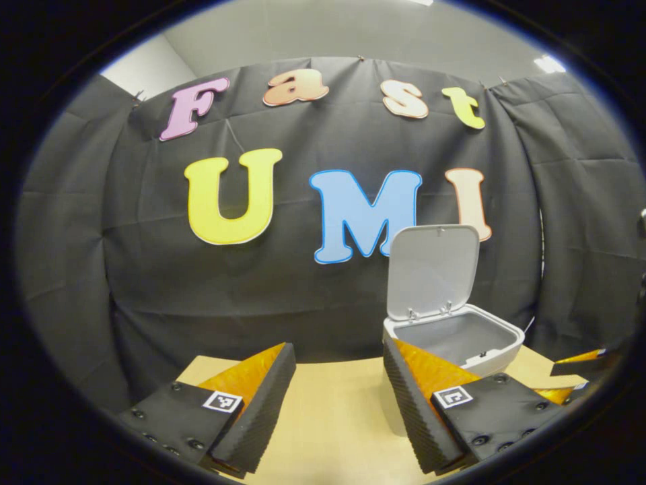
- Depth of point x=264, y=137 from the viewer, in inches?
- It's 27.0 in away.
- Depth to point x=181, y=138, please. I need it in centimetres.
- Roughly 65.1 cm.
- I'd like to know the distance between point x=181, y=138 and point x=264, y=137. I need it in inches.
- Around 15.0 in.
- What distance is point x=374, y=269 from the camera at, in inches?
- The depth is 27.8 in.
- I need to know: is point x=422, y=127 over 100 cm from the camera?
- No
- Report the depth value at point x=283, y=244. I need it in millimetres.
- I'd estimate 688 mm.
